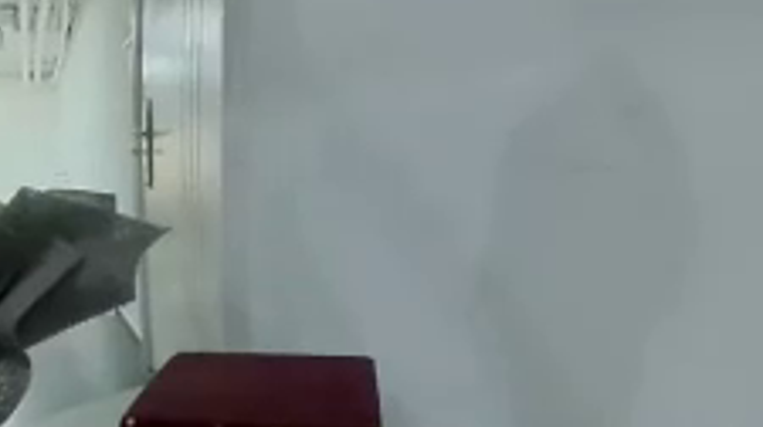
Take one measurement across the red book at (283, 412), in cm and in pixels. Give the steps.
Real size ≈ 21.8 cm
Opposite edges: (131, 407), (378, 416)
Apparent size = √((378 − 131)² + (416 − 407)²) = 247 px
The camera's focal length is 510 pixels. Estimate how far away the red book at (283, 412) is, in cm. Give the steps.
Distance from the camera = focal length × real size / apparent size = 510 × 21.8 / 247 = 45.0 cm
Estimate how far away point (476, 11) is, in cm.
51.1
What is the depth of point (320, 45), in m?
0.781
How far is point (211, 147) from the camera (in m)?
1.236
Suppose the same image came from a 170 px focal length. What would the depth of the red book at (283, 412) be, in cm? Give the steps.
Distance from the camera = focal length × real size / apparent size = 170 × 21.8 / 247 = 15.0 cm
